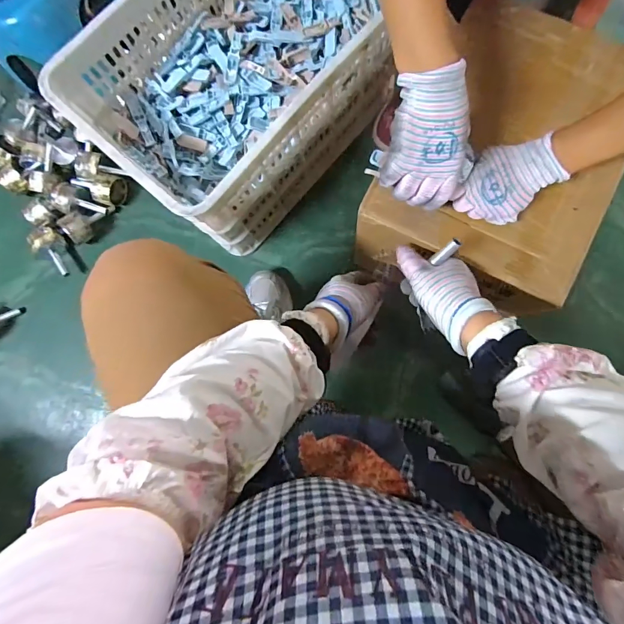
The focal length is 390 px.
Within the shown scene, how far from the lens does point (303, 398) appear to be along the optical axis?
39.4 centimetres

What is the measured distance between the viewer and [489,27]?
52.3 centimetres

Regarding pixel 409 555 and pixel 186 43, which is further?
pixel 186 43

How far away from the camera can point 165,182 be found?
722mm

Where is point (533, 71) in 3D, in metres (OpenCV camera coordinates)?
(0.319, -0.348, 0.516)

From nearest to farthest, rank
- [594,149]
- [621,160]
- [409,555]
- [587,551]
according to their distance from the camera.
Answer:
[409,555] < [587,551] < [594,149] < [621,160]

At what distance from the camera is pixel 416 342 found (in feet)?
2.585

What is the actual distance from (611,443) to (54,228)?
1.018 metres

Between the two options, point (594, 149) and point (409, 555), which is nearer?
point (409, 555)

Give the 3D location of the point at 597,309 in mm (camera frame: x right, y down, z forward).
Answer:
(634, -13, 846)

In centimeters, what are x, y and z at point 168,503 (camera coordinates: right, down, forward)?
(-9.1, 12.0, 27.0)

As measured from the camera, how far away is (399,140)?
0.398 m

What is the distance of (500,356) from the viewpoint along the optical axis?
37.8cm

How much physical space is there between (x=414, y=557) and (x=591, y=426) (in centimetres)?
20.3

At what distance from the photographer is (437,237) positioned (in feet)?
1.627

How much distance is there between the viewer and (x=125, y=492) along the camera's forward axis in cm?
25.7

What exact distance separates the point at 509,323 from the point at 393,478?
7.40 inches

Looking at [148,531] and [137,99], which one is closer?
[148,531]

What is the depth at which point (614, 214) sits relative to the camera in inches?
34.77

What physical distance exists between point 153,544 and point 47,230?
2.841ft

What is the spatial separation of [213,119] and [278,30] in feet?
0.733

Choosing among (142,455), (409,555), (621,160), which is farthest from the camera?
(621,160)

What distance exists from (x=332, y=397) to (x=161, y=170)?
1.839 feet
